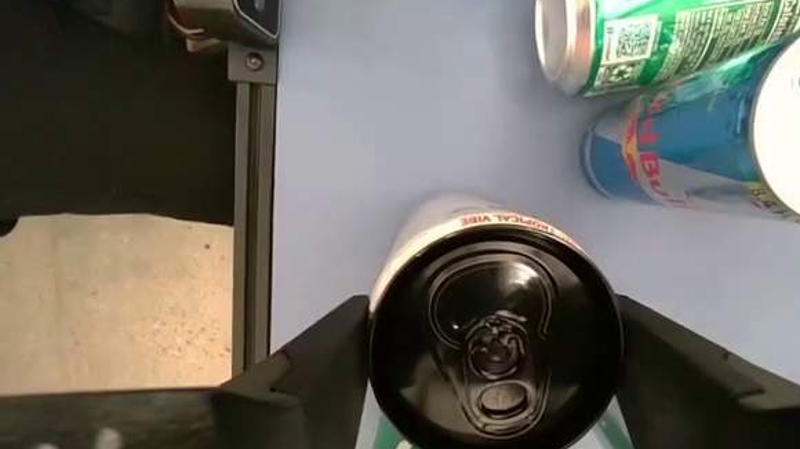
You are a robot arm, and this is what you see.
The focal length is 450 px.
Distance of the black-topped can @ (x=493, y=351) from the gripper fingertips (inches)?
0.6 in

